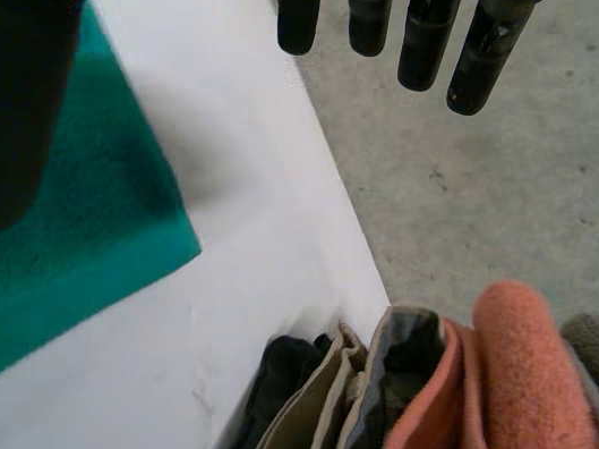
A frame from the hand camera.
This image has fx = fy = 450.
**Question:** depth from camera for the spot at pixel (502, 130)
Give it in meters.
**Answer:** 0.491 meters

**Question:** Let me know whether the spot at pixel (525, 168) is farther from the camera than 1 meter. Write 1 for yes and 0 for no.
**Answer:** 0

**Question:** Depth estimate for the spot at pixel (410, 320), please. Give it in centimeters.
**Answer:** 23.0 centimeters

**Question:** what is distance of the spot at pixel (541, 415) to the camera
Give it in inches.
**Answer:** 6.4 inches

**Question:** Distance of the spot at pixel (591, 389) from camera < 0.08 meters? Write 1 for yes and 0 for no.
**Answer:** 0

